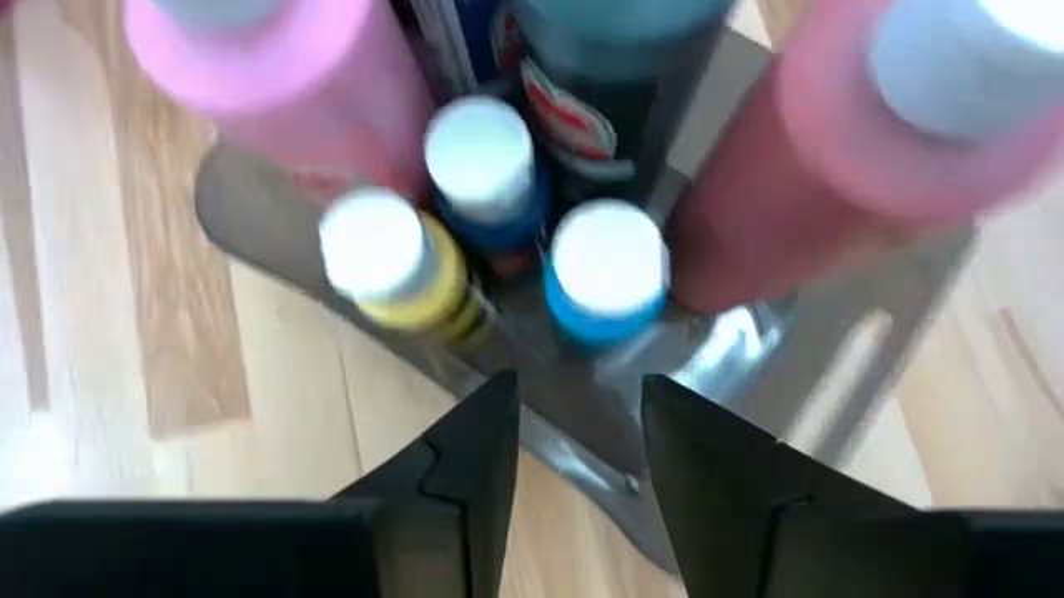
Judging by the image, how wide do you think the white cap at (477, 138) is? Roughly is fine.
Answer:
3cm
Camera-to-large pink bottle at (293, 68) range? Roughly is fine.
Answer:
10cm
